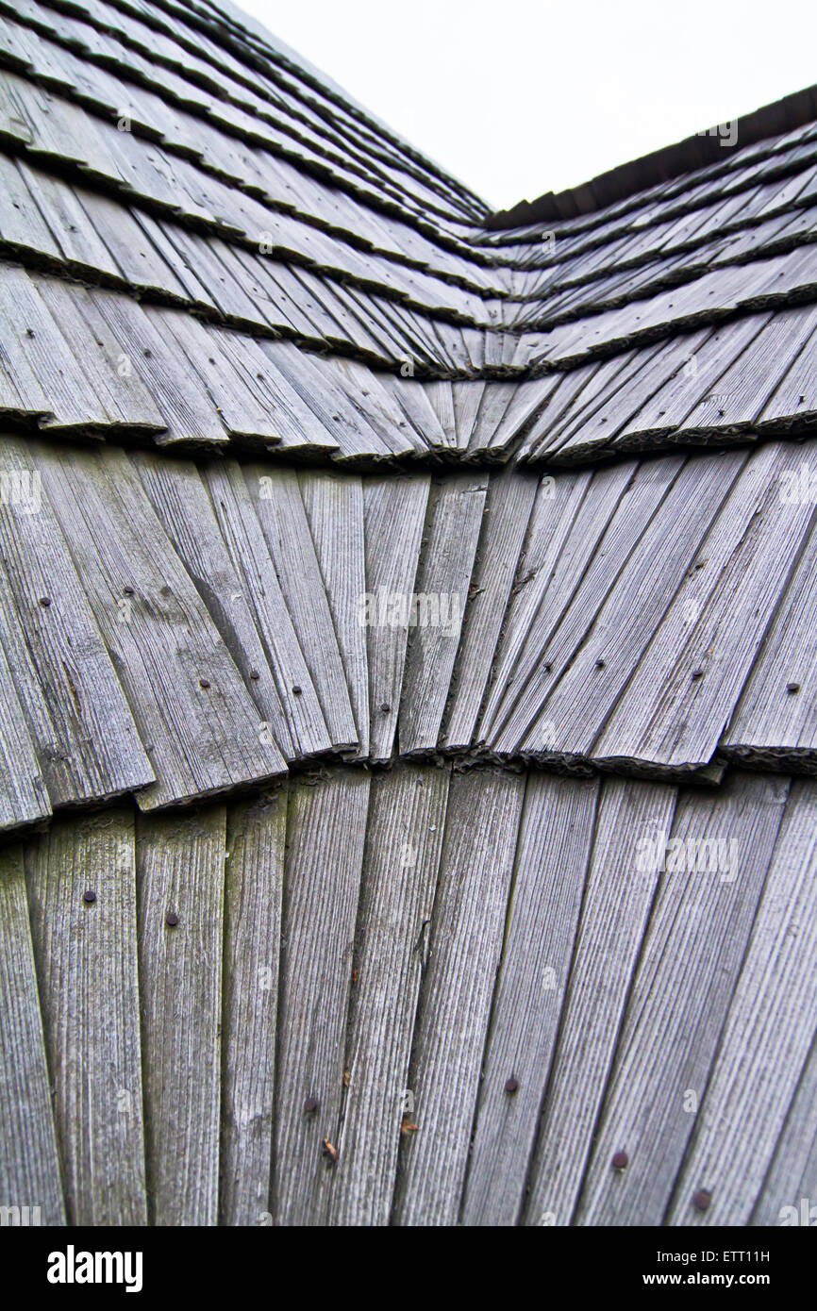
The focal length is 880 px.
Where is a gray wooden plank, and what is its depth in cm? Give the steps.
Location: (457, 994)
Opposite edges: (425, 1222), (491, 770)
Size in pixels = √((491 - 425)² + (1222 - 770)²) = 457 px
Real size ≈ 32.0 cm
Distance from the camera = focal length · real size / size in pixels = 880 · 32.0 / 457 = 61.6 cm
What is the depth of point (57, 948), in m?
0.553
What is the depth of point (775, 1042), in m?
0.506
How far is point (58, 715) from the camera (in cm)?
60.3
